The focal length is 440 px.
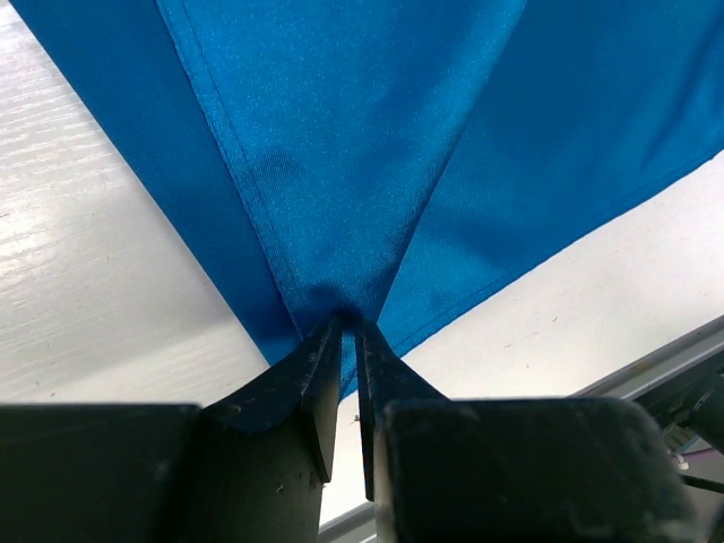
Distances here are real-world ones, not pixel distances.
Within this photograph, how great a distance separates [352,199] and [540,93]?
0.08 meters

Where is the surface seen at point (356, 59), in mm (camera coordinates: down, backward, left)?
(-63, -127, 2)

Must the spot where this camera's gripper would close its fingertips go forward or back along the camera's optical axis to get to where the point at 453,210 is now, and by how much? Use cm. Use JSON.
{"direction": "forward", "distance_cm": 2.0}

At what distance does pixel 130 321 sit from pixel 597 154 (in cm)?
18.9

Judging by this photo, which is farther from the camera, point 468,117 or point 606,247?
point 606,247

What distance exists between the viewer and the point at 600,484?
0.097ft

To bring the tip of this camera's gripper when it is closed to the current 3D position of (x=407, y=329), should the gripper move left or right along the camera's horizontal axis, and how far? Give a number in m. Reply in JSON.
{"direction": "right", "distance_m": 0.024}

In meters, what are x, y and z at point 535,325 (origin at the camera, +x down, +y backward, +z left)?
(0.025, -0.233, -0.090)

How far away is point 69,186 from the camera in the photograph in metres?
0.12

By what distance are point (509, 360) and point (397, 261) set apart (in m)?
0.11

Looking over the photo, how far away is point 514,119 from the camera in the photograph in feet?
0.52

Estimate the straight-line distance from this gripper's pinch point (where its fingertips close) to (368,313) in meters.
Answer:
0.03

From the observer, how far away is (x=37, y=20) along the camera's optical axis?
0.10 metres

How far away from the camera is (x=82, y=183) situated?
118mm

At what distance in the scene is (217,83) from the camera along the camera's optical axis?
11.8 centimetres

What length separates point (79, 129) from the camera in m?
0.11

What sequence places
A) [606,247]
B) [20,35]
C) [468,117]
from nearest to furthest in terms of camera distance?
[20,35], [468,117], [606,247]

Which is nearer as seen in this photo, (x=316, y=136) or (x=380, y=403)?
(x=380, y=403)

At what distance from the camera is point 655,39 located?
164 mm

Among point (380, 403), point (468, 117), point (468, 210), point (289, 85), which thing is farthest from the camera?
point (468, 210)

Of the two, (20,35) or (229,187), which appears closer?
(20,35)

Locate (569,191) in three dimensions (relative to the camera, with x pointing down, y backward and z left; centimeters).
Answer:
(-3.7, -18.7, -8.7)

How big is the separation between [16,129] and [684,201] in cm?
28.3

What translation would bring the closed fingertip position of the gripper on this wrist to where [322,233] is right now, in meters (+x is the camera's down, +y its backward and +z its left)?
(-0.032, -0.004, 0.009)

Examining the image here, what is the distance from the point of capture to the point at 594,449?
1.23 inches

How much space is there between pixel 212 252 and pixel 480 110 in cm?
10.2

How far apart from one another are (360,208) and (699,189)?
0.641 ft
